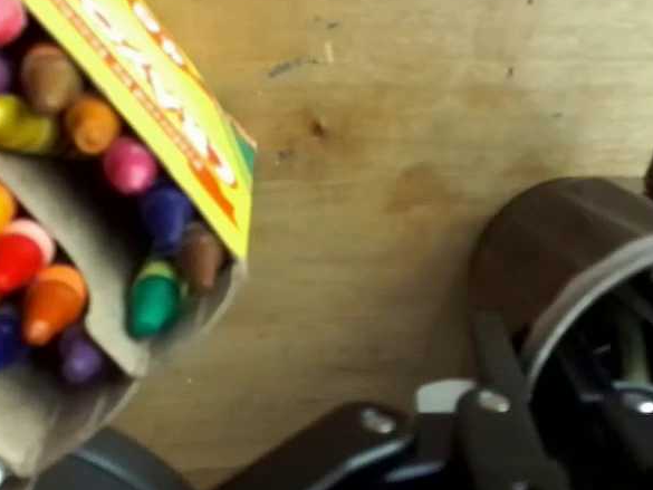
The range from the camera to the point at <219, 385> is 24 centimeters.
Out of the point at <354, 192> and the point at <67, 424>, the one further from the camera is the point at <354, 192>.
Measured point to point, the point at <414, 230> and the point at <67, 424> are 12 centimeters apart.
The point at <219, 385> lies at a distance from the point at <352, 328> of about 4 centimeters.
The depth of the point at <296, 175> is 22 centimeters.
